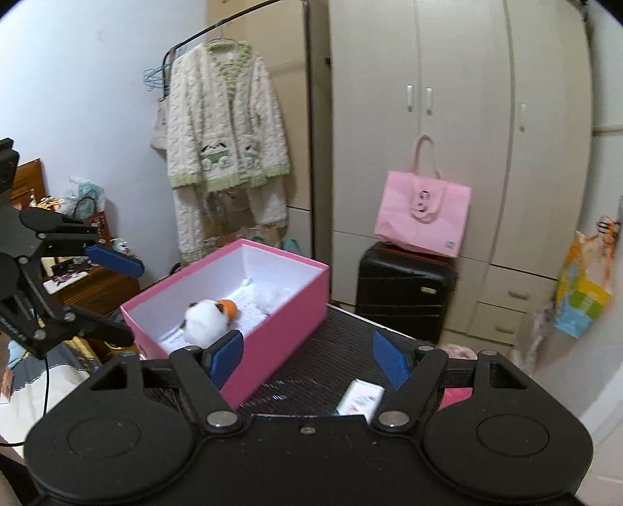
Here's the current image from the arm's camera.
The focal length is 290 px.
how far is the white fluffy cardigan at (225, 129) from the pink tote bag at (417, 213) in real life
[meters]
Around 0.810 m.
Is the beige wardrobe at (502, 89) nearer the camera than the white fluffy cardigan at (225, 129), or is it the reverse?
The beige wardrobe.
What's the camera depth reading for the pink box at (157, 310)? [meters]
Around 0.443 m.
